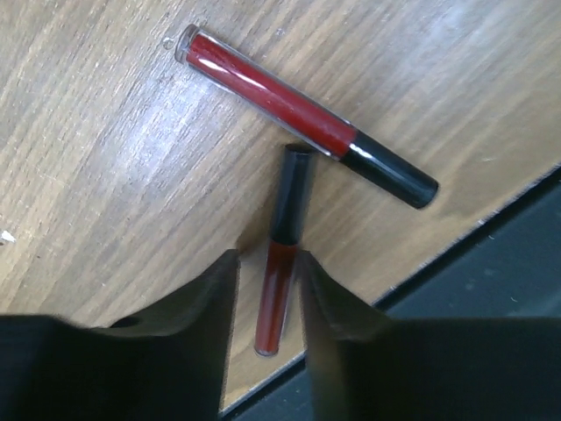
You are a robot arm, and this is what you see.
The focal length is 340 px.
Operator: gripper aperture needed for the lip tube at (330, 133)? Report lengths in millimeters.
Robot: ~13 millimeters.
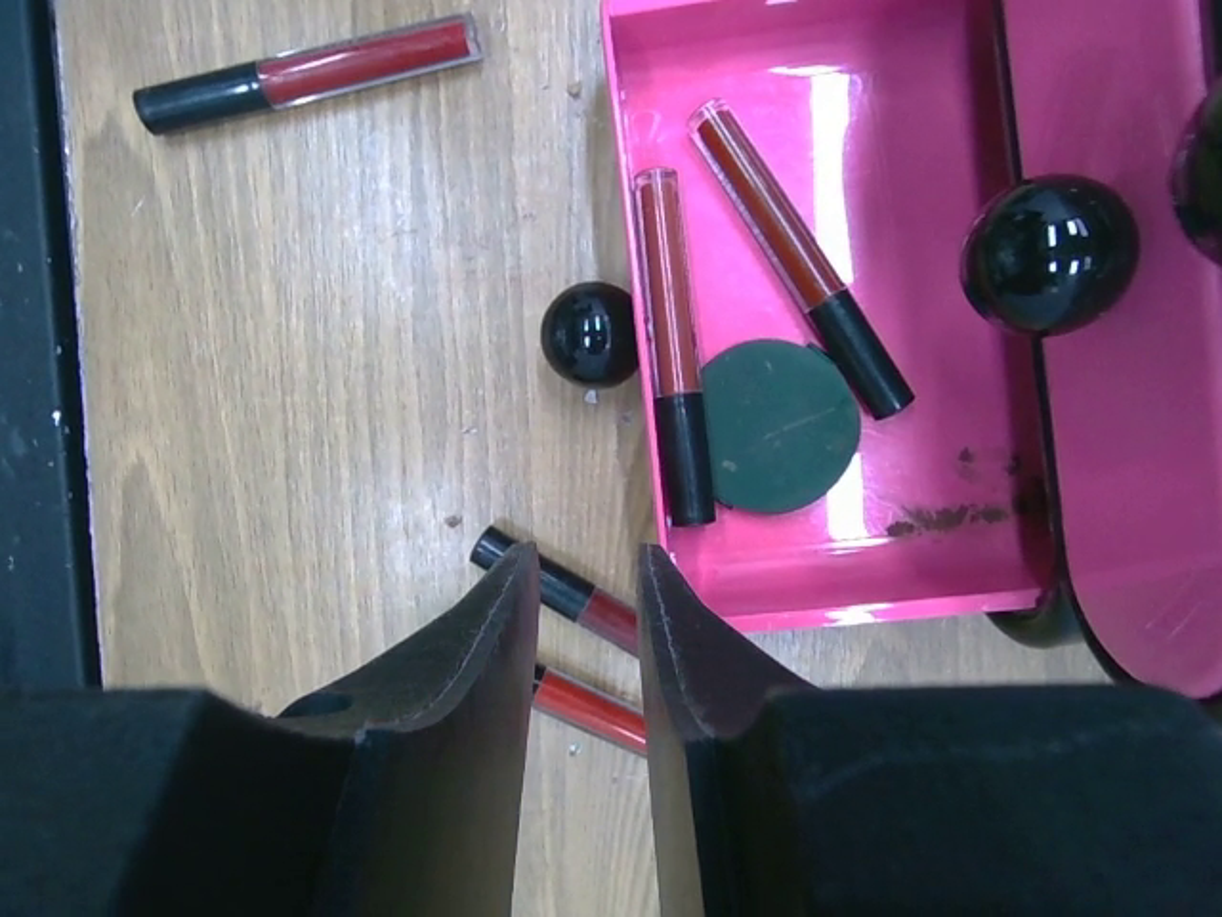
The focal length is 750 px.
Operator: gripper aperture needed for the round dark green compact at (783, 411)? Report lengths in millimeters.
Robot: ~44 millimeters.
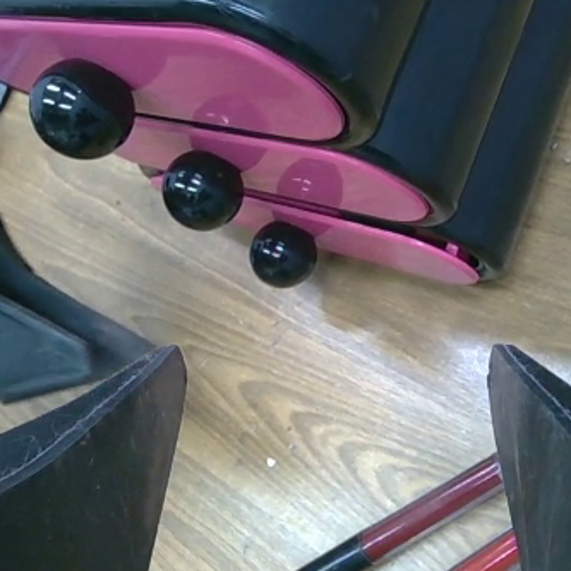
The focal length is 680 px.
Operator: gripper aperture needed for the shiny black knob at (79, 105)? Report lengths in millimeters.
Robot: ~29 millimeters.
